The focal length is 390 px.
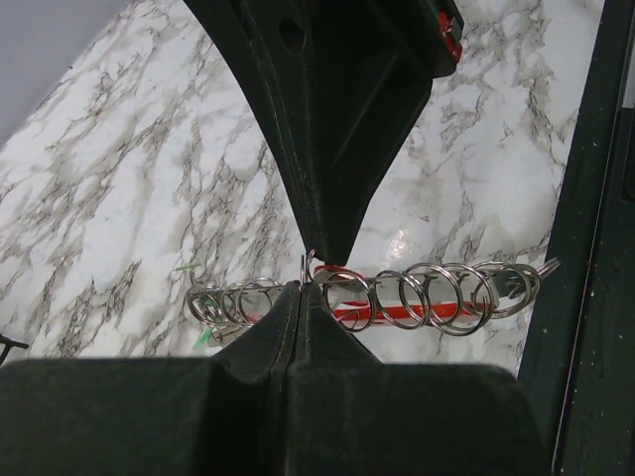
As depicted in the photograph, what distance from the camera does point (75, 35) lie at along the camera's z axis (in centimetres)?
61.1

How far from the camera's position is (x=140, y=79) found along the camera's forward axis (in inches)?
22.02

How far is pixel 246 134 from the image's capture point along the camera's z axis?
46.9cm

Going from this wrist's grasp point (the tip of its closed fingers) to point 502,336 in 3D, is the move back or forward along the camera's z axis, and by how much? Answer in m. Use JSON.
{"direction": "forward", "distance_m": 0.166}

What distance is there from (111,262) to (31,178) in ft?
0.684

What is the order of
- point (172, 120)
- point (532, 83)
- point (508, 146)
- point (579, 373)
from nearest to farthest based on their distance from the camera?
point (579, 373), point (508, 146), point (532, 83), point (172, 120)

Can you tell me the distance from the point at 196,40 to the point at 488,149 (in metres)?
0.448

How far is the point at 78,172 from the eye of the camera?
1.635 feet

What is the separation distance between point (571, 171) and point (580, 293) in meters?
0.123

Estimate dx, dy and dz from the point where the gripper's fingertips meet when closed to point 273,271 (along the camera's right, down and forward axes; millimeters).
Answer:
(-40, 9, 233)

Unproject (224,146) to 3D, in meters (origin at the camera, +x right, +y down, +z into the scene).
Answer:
(-0.115, -0.116, 0.468)

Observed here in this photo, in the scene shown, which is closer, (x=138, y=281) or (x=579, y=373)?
(x=579, y=373)

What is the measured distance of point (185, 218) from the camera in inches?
16.99

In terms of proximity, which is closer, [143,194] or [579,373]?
[579,373]

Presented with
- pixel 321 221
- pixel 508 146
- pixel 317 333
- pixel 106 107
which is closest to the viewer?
pixel 317 333

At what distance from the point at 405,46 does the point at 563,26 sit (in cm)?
44.5

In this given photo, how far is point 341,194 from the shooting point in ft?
0.466

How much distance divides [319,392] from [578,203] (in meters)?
0.404

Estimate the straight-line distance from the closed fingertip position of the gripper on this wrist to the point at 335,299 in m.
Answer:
0.019

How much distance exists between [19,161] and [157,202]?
9.89 inches

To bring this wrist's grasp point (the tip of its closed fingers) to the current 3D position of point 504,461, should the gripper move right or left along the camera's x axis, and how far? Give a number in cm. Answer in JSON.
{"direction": "right", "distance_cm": 2.0}

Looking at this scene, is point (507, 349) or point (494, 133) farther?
point (494, 133)

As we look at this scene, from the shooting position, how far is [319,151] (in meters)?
0.130

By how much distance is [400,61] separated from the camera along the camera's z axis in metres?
0.137

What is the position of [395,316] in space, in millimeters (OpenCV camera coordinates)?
(32, 32, 168)

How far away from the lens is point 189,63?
553mm

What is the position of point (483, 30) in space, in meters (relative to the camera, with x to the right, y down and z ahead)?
(0.200, -0.259, 0.469)
